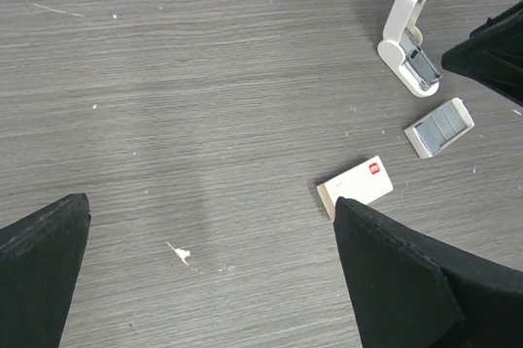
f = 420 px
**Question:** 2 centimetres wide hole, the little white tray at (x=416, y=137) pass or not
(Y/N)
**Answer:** N

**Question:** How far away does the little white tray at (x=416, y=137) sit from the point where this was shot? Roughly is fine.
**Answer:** 35 centimetres

